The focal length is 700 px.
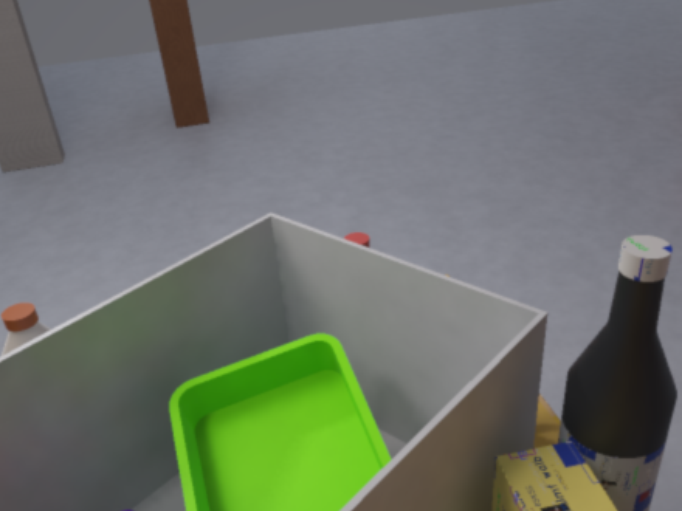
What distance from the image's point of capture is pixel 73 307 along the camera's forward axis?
2.130 m

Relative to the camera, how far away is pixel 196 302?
65.2 centimetres

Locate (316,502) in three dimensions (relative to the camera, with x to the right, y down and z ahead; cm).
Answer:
(-1.8, 19.4, 54.1)

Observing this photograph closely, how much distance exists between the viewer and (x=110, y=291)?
7.187 ft

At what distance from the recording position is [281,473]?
0.567 metres

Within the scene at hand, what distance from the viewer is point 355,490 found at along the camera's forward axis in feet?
1.779

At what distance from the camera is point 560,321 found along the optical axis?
1.883 meters

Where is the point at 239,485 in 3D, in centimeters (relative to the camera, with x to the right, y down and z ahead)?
(-8.2, 18.8, 56.6)

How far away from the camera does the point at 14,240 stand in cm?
253.9

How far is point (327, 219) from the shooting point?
2507 millimetres

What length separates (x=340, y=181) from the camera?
2.773 m

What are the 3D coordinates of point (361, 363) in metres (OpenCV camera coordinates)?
(0.022, 0.108, 0.699)
